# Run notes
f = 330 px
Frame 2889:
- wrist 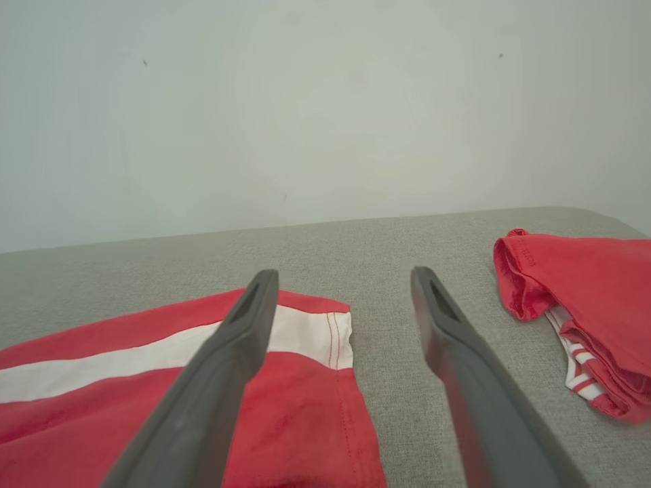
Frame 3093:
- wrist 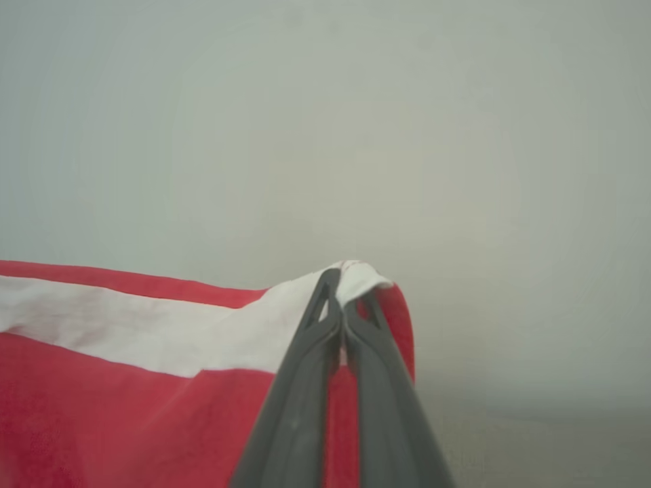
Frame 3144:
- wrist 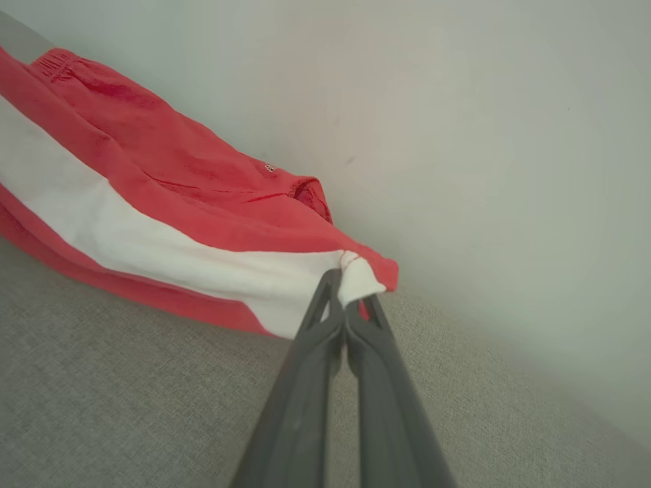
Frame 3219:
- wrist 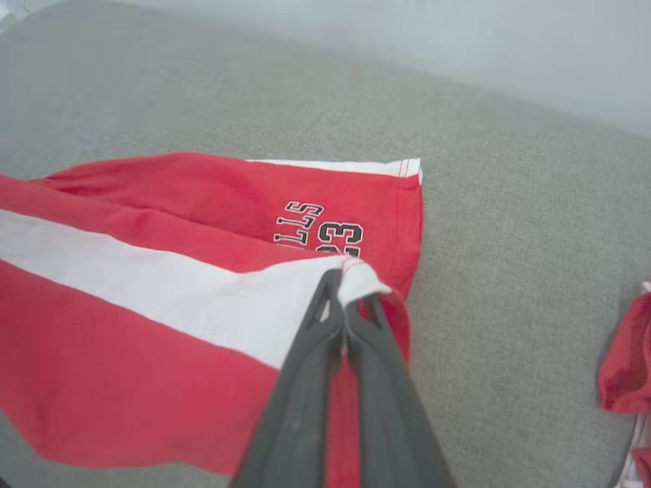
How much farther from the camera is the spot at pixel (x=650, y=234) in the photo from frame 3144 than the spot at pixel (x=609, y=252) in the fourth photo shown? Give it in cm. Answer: 5.9 cm
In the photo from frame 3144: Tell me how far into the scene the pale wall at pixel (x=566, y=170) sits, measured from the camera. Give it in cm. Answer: 30.4 cm
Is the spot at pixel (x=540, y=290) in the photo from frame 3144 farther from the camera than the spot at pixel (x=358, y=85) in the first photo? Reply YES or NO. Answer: NO
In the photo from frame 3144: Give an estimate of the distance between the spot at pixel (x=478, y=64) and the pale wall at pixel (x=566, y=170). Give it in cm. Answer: 13.1 cm
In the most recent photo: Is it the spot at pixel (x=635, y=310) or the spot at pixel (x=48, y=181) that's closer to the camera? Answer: the spot at pixel (x=635, y=310)
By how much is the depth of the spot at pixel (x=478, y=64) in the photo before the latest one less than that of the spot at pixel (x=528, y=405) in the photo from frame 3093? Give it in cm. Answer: 17.6 cm
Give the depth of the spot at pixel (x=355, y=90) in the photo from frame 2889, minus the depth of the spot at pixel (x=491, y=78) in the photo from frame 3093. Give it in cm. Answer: 21.6 cm
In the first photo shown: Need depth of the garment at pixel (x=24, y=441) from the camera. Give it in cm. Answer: 17.4 cm
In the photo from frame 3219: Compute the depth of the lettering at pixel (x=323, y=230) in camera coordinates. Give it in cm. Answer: 25.3 cm
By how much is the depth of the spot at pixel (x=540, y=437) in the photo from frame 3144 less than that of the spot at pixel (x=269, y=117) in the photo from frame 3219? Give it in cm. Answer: 10.4 cm
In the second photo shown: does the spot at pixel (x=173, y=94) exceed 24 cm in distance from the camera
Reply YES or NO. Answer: YES
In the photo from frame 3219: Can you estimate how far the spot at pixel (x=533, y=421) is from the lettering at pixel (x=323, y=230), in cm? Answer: 18.8 cm
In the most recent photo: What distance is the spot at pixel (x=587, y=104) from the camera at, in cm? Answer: 42.7 cm
